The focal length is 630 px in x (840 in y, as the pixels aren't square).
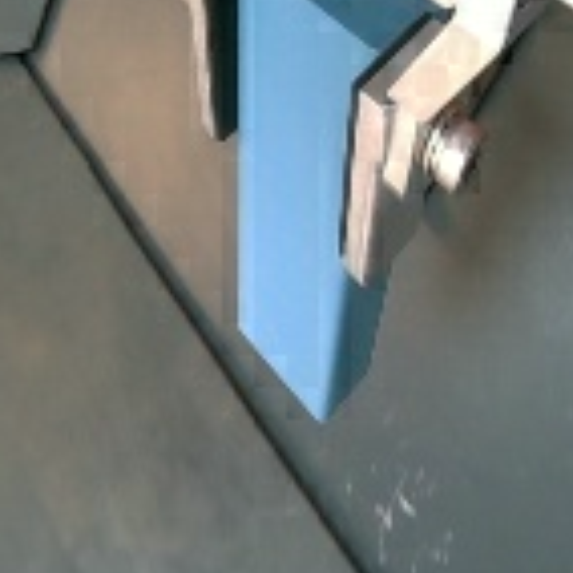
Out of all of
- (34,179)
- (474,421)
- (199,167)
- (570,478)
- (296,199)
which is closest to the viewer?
(296,199)

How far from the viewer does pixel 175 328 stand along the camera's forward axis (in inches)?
15.86

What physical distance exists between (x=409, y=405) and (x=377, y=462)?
0.107 ft

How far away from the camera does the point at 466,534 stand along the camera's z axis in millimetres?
328

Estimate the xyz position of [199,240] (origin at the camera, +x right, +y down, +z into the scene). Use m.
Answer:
(-0.056, -0.022, 0.408)

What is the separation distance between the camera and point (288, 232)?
0.512 feet

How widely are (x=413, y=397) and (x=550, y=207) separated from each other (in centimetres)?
10.1

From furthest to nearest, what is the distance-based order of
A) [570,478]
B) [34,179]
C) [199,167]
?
[34,179]
[199,167]
[570,478]

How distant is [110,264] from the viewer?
42.0cm

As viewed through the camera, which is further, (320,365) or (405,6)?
(320,365)

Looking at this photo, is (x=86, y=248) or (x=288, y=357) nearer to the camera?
(x=288, y=357)

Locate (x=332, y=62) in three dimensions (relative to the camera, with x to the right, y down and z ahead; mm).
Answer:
(9, -32, 122)

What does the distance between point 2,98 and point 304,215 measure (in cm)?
39.8

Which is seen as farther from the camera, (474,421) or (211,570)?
(211,570)

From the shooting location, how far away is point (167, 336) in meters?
0.401

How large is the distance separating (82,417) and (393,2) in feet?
1.045

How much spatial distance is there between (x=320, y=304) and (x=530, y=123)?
0.181 m

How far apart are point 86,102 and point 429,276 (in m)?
0.270

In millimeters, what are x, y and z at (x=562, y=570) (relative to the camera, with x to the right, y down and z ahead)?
(133, 103, 303)

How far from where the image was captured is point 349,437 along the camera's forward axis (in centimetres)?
36.1

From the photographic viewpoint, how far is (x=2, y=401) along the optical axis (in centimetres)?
38.8

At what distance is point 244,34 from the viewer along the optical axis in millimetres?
135

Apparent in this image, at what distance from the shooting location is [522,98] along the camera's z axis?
29.6 centimetres
